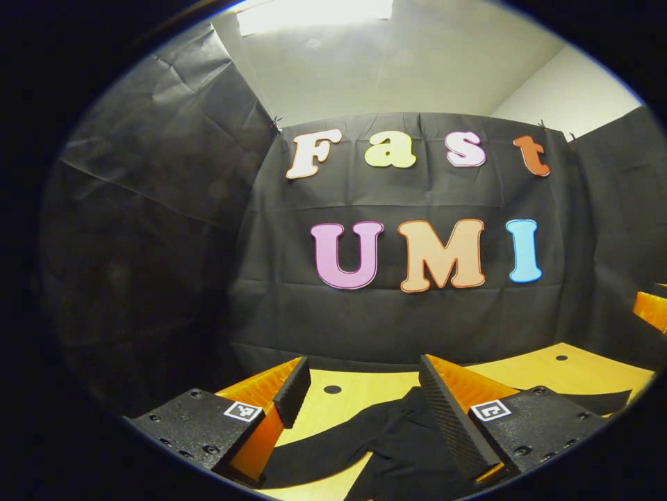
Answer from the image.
1. Does pixel column 297, row 146 appear closer to the camera than pixel column 328, row 290 in this picture? Write 1 for yes and 0 for no.
0
2. pixel column 292, row 218 or pixel column 392, row 243 nearer to camera
Pixel column 392, row 243.
3. For this image, determine the depth of pixel column 325, row 286.
84.0 cm.
4. Camera-to-pixel column 460, row 152 range?
77.9 cm.
5. I want to know how far pixel column 233, row 310 is from the camera.
90.1 cm.
6. Calculate the distance from pixel column 325, row 286 to pixel column 328, row 290.
2.3 cm.
7. Pixel column 233, row 310 from pixel column 292, row 218, distance?
54.2 cm.
